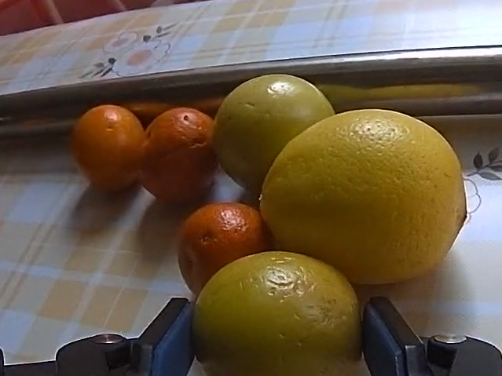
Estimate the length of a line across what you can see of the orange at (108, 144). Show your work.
True span ≈ 3.9 cm
Edge pixels: (108, 105), (108, 191)
Span in pixels = 191 - 105 = 86 px
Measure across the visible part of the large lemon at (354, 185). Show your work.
True span ≈ 5.8 cm
Edge pixels: (283, 151), (456, 235)
Span in pixels = sqrt((456 - 283)^2 + (235 - 151)^2) = 192 px
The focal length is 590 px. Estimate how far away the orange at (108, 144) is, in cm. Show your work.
Distance from the camera = focal length * true span / span in pixels = 590 * 3.9 / 86 = 26.8 cm
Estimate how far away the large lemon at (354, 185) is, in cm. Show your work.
Distance from the camera = focal length * true span / span in pixels = 590 * 5.8 / 192 = 17.8 cm
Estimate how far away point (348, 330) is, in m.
0.13
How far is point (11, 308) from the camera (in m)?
0.23
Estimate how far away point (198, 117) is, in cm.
23.7
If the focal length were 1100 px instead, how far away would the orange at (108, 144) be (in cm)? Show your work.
Distance from the camera = focal length * true span / span in pixels = 1100 * 3.9 / 86 = 49.9 cm
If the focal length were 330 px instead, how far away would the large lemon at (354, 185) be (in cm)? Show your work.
Distance from the camera = focal length * true span / span in pixels = 330 * 5.8 / 192 = 10.0 cm
